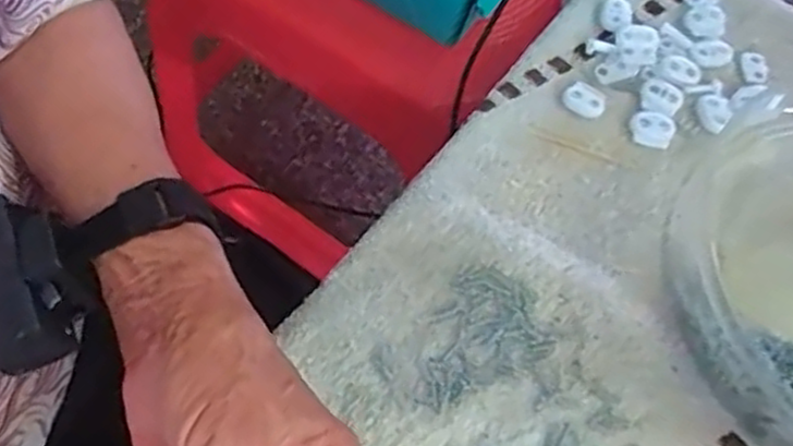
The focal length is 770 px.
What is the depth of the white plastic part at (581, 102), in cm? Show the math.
Opposite edges: (564, 89), (604, 112)
Physical size ≈ 2.5 cm
Apparent size = √((604 - 564)² + (112 - 89)²) = 46 px
Depth = focal length × physical size / apparent size = 770 × 2.5 / 46 = 41.8 cm
